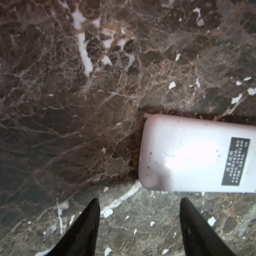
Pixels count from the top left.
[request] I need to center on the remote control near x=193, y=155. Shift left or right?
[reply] right
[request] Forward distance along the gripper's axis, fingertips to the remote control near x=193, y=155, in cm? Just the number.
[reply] 2.3
